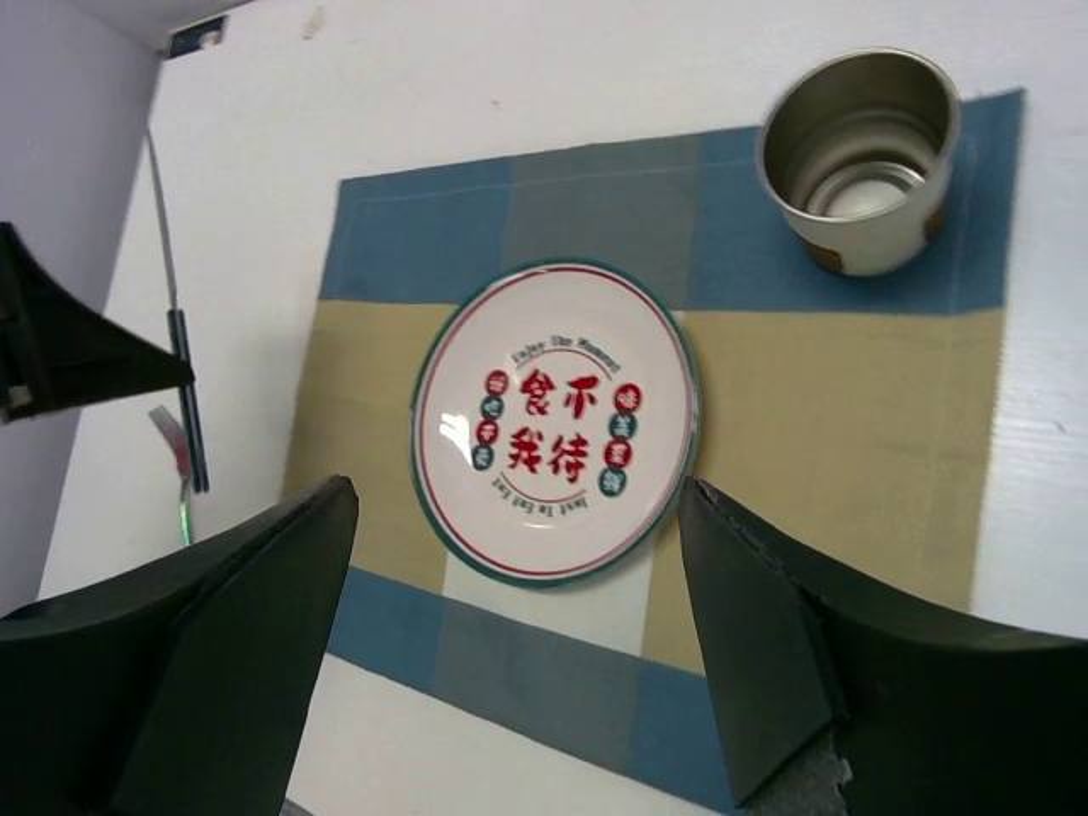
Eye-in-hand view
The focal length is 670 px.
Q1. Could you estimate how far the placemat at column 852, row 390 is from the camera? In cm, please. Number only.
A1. 33.5

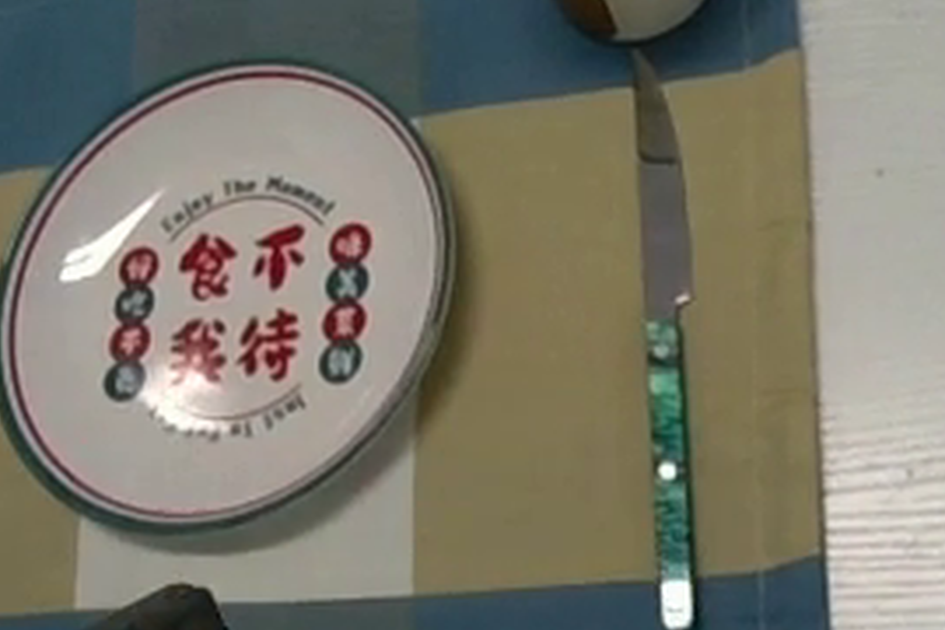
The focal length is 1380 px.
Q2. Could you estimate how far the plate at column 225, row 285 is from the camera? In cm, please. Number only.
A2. 55.2

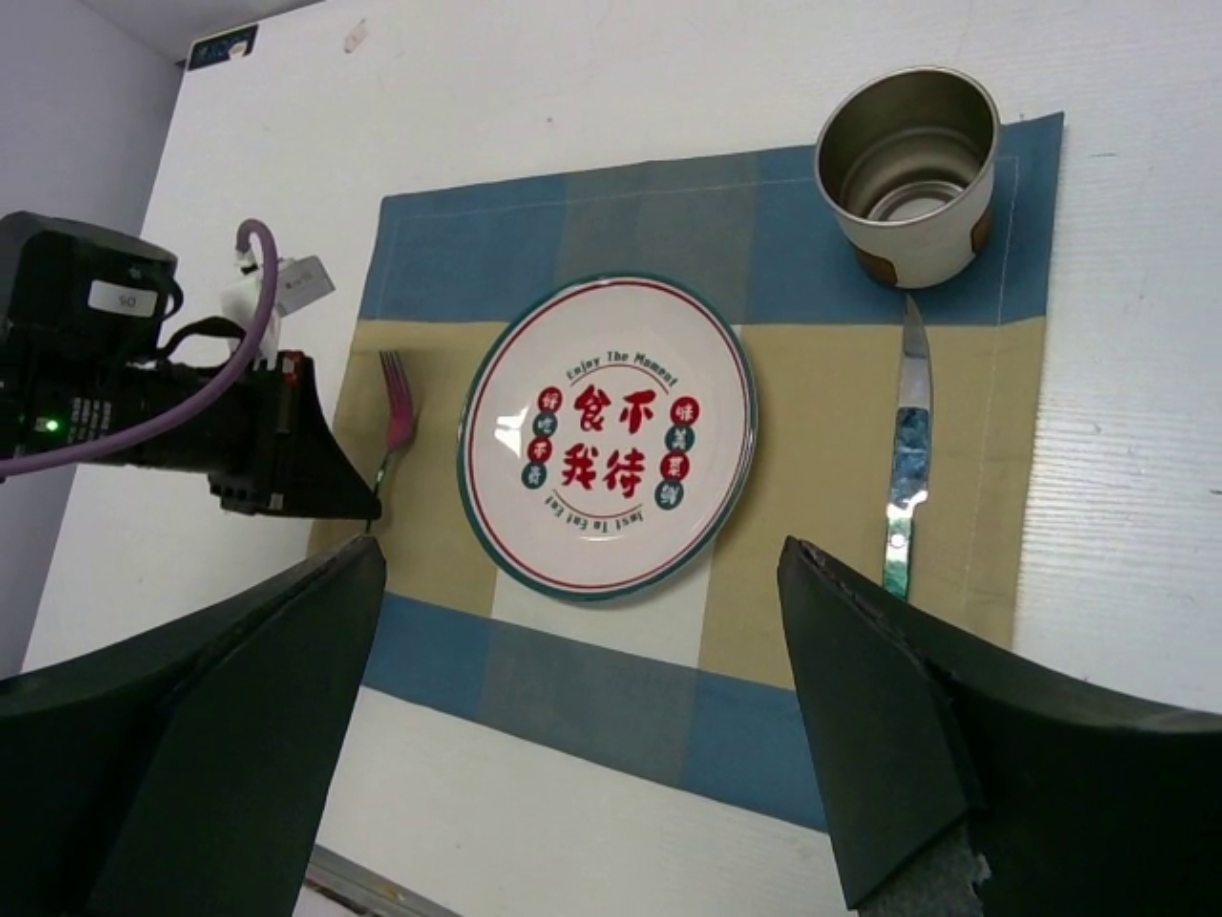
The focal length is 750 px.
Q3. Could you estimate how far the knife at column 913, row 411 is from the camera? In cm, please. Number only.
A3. 38.3

